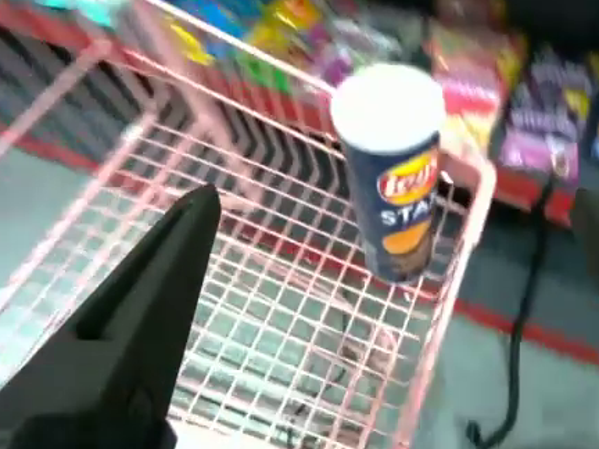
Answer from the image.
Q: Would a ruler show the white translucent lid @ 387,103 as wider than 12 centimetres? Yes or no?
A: No.
